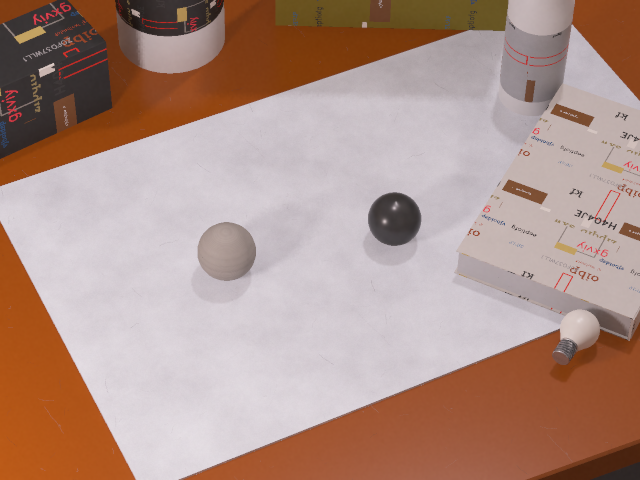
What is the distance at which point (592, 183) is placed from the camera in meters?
1.42

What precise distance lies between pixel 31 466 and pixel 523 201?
413 mm

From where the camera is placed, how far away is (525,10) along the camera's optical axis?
56.24 inches

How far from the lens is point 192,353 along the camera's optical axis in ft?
4.38

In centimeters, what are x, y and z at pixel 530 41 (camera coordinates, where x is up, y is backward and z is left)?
(15.2, -144.4, -16.1)

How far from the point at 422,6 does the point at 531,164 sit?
19.6cm

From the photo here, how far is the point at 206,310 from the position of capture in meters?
1.36

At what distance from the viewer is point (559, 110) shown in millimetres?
1471

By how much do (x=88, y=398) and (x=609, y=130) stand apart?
0.46 m

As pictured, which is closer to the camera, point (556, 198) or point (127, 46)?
point (556, 198)

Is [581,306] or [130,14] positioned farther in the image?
[130,14]

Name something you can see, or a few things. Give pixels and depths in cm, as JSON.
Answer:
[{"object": "book", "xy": [567, 215], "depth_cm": 139.6}, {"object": "ball", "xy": [394, 219], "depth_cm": 137.7}]

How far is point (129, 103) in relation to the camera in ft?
4.95

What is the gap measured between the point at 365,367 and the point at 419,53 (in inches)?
13.08

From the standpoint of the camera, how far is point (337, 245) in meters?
1.41

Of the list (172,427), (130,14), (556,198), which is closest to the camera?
(172,427)

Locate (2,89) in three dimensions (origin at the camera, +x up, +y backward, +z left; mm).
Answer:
(113, -1417, 238)

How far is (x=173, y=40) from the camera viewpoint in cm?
150.7
